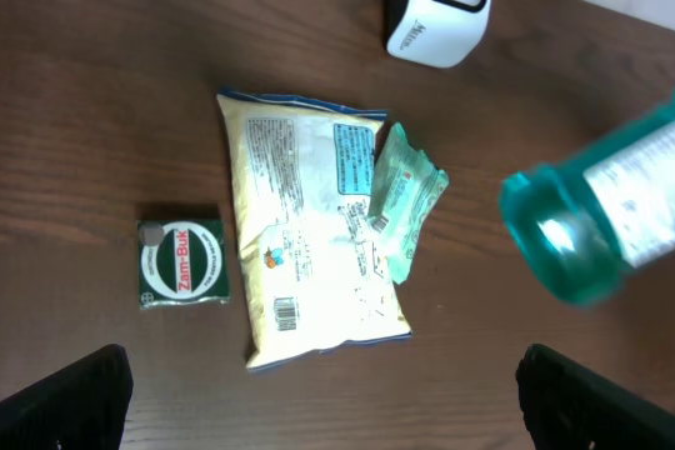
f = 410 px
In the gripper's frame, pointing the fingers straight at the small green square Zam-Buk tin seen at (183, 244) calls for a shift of 10.0cm to the left and 6.9cm down.
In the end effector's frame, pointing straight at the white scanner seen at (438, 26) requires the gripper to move up.
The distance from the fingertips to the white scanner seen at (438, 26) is 37.7cm.
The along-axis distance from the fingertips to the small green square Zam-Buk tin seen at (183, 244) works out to 18.7cm.
